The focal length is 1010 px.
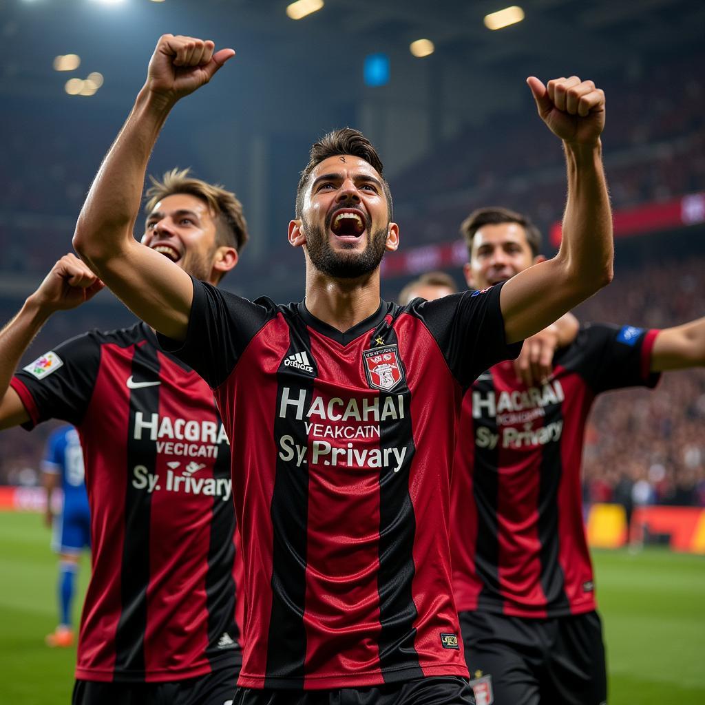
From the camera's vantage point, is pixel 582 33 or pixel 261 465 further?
pixel 582 33

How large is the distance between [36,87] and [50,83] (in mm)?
688

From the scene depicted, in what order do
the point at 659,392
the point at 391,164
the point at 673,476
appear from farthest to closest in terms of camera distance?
the point at 391,164 > the point at 659,392 > the point at 673,476

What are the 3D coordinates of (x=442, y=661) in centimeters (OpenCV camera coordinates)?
(24, 83, 273)

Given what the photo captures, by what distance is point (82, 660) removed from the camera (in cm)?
361

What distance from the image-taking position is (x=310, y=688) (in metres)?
2.64

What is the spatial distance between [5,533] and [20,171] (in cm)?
2195

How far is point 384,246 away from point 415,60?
36670 millimetres

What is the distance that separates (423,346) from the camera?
119 inches

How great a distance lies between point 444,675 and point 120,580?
143cm

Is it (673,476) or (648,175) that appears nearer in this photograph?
(673,476)

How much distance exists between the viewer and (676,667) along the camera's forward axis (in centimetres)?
868

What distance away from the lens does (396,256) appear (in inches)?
1378

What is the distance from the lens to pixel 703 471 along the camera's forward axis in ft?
73.1

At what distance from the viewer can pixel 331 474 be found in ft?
9.31

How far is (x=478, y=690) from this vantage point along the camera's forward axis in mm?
4039

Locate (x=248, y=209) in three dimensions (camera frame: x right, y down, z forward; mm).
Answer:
(-4228, -5790, 41031)

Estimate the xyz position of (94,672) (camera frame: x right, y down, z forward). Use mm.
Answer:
(-906, 1124, 3559)

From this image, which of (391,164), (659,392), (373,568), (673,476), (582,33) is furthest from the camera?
(391,164)

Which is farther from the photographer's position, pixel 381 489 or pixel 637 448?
pixel 637 448

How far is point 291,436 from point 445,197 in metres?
33.4

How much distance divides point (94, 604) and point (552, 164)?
3060 cm

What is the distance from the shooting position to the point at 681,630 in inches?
418
